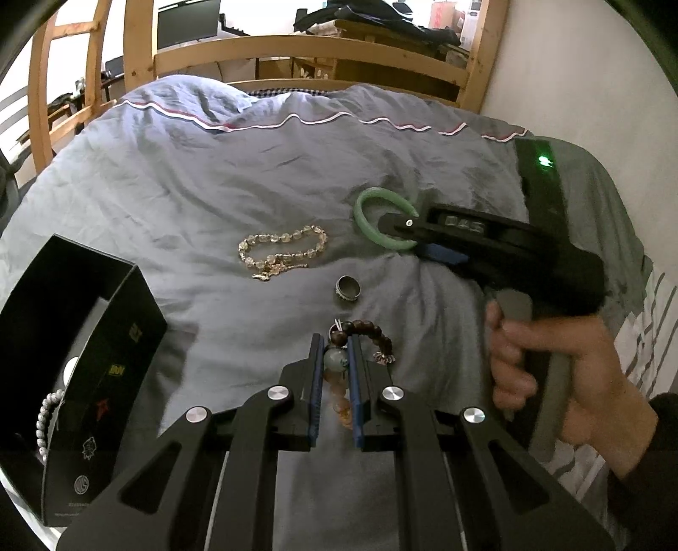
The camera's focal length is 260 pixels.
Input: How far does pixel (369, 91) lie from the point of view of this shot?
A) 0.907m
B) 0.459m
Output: B
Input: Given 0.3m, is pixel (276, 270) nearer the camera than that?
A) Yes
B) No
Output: A
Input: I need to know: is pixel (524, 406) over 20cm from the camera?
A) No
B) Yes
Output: A
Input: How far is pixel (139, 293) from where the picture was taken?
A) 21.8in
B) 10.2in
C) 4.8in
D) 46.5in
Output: C
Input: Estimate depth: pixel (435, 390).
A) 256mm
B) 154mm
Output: B
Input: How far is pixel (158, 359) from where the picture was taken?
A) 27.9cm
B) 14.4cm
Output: B
